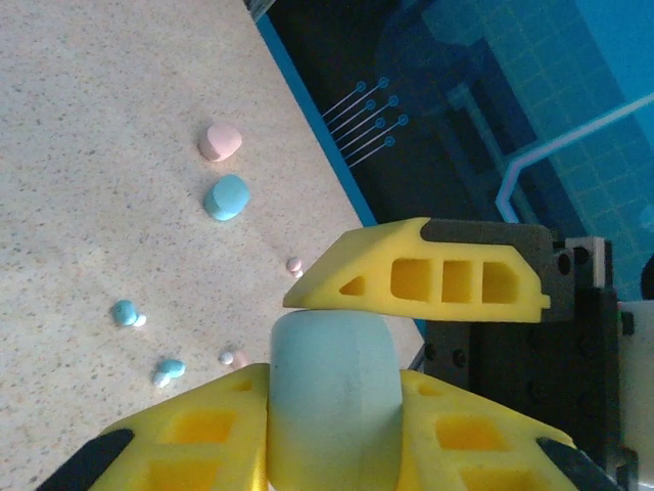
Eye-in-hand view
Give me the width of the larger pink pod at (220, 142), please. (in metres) Close to 0.056 metres.
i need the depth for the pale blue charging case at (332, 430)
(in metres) The camera is 0.068 metres from the pale blue charging case at (332, 430).
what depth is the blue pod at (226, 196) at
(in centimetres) 44.9 centimetres.
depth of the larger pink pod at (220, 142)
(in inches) About 18.8 inches from the camera.
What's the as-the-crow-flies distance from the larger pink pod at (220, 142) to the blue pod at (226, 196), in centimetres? I get 7.6 centimetres.
